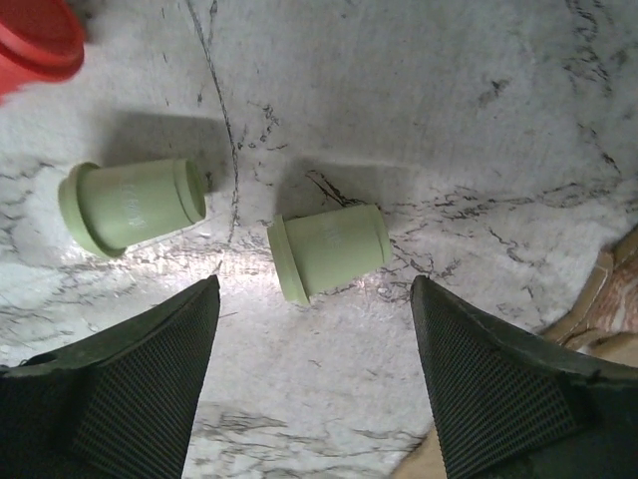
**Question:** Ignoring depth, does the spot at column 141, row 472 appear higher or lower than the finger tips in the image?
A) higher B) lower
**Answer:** B

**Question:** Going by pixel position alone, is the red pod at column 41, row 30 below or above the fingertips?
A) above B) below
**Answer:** A

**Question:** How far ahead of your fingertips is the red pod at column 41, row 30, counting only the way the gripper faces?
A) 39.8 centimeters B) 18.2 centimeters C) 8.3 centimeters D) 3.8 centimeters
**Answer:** D

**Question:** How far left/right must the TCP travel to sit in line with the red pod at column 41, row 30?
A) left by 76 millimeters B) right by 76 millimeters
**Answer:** A

